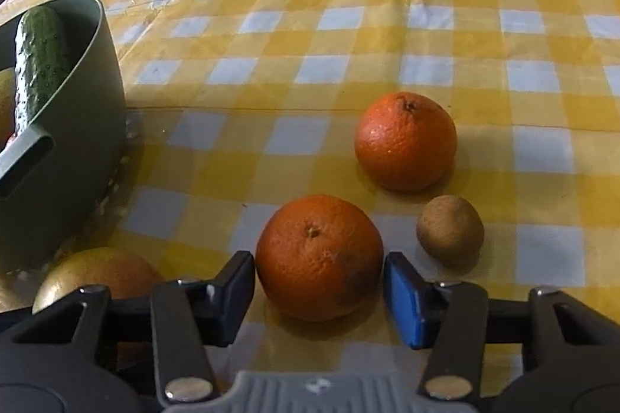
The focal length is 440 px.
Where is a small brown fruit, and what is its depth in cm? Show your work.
Location: (449, 229)
Endpoints: (433, 257), (471, 205)
Span in pixels = √((471 - 433)² + (257 - 205)²) = 64 px
True span ≈ 2.4 cm
Distance = focal length · true span / span in pixels = 440 · 2.4 / 64 = 16.5 cm
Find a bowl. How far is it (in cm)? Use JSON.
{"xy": [13, 210], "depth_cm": 15.9}
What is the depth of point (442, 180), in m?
0.20
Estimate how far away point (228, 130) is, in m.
0.25
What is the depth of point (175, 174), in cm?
23.2
